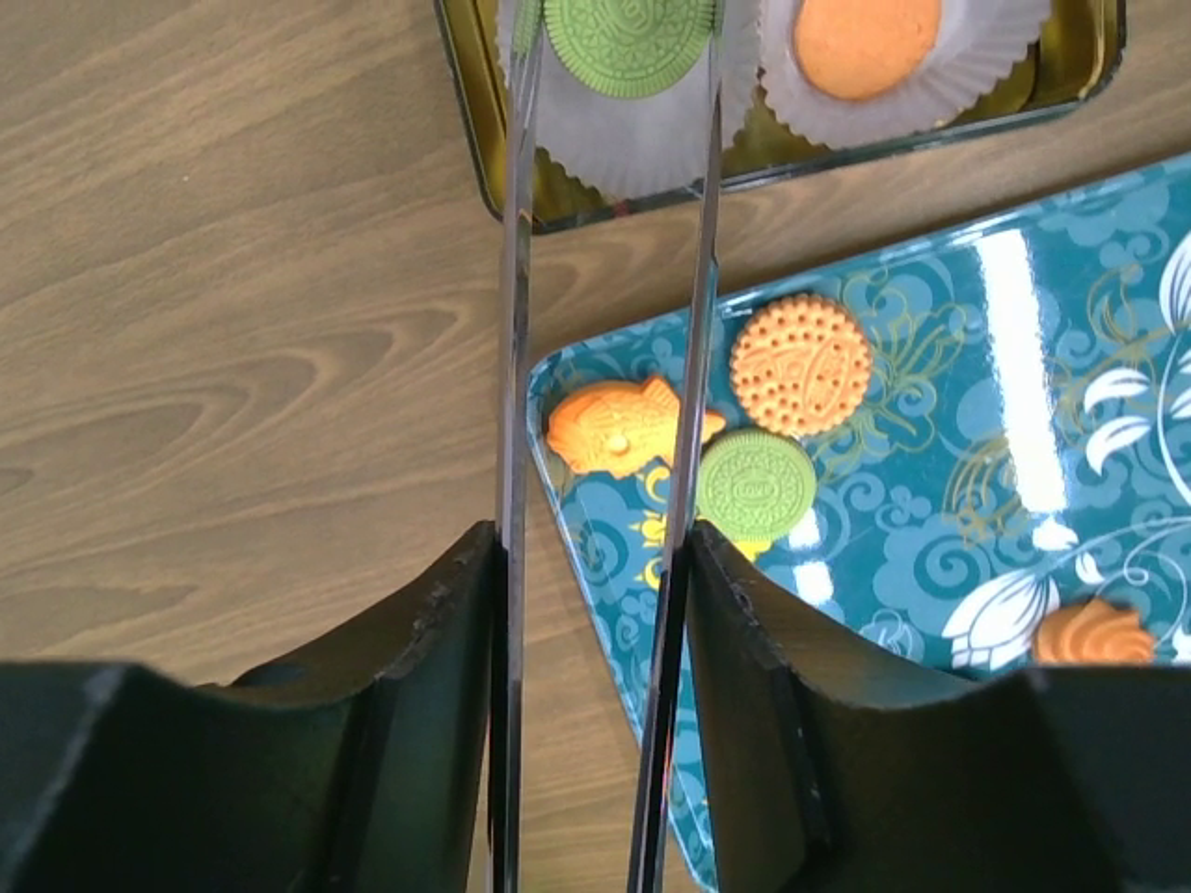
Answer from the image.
Prompt: Turned upside down by a half turn, would the image show the orange cookie at column 801, row 354 in its right half?
Response: no

Prompt: If this image were displayed mirrored, would the orange cookie at column 801, row 354 show up on the left or right half?
Response: left

